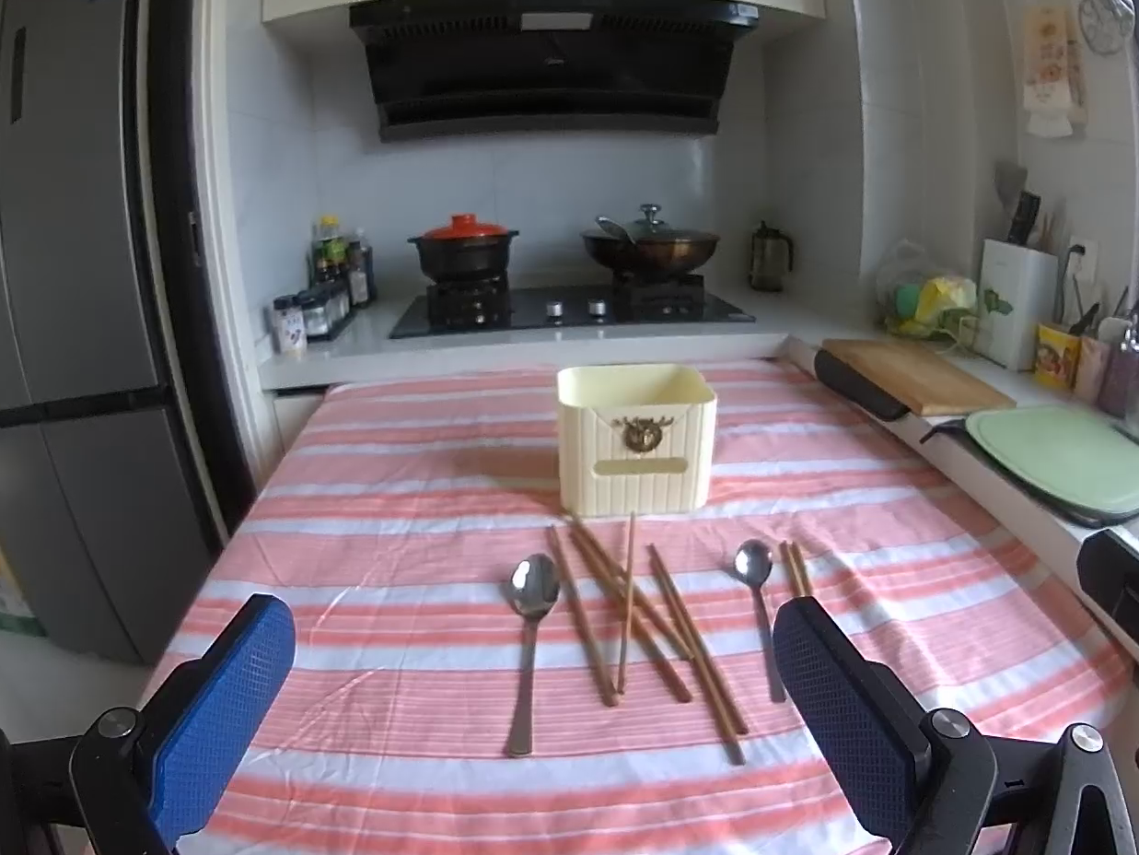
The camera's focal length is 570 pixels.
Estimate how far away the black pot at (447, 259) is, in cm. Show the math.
True size ≈ 19.4 cm
Edge pixels: (419, 260), (508, 254)
Apparent size = √((508 - 419)² + (260 - 254)²) = 89 px
Distance from the camera = focal length × true size / apparent size = 570 × 19.4 / 89 = 124.2 cm
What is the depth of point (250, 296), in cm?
93.9
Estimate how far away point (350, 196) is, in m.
1.37
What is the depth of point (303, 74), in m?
1.13
